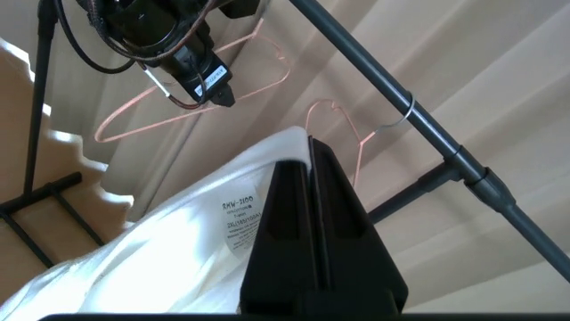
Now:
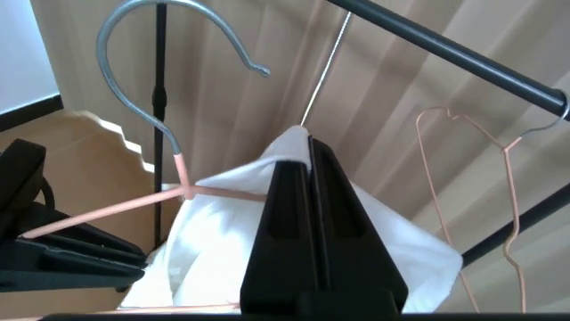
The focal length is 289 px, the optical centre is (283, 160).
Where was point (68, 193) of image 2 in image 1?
out of view
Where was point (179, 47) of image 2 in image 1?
out of view
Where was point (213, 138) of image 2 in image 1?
[122, 87]
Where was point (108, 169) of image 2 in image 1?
out of view
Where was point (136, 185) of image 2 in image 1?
[25, 120]
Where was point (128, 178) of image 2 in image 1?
[17, 110]
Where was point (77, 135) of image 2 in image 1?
out of view
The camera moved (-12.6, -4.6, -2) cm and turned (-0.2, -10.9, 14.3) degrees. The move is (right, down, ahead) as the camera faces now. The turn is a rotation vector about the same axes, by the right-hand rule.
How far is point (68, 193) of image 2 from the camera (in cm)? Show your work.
Same point in image 1: out of view, so can't triangulate
Depth: about 120.1 cm
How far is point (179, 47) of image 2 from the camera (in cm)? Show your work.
Same point in image 1: out of view, so can't triangulate
Depth: about 80.8 cm
